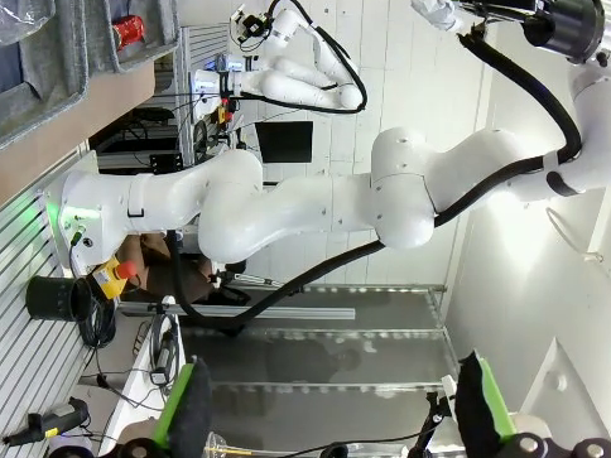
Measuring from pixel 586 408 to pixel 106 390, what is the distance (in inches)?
82.75

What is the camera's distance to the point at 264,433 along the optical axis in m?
2.893

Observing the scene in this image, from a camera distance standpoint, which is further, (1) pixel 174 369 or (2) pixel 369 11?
(2) pixel 369 11

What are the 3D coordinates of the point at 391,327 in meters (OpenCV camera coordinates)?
(0.738, 0.834, 3.788)

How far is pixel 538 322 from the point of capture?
241.0 cm

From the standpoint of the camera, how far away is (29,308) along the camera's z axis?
27.77 inches

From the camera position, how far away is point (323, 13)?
123.17 inches

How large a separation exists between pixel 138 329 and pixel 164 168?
101.1 centimetres

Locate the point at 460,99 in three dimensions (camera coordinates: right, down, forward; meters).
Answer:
(1.202, -1.024, 3.346)

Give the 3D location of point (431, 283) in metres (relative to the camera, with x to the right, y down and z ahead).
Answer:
(1.159, 0.494, 4.094)

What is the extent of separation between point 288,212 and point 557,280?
80.97 inches

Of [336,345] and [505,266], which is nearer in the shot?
[505,266]

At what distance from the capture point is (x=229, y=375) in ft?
10.912

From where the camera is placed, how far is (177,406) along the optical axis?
114 mm

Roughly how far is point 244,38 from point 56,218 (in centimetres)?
119.4

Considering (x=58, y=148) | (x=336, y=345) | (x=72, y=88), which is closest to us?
(x=72, y=88)

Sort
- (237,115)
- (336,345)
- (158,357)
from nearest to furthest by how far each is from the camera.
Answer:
(158,357)
(237,115)
(336,345)

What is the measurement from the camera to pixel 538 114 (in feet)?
8.235

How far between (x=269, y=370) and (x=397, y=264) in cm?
148.8

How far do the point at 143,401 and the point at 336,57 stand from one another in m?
1.624

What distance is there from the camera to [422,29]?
314.1 cm

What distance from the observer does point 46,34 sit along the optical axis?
0.457 metres

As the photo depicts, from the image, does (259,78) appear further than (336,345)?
No
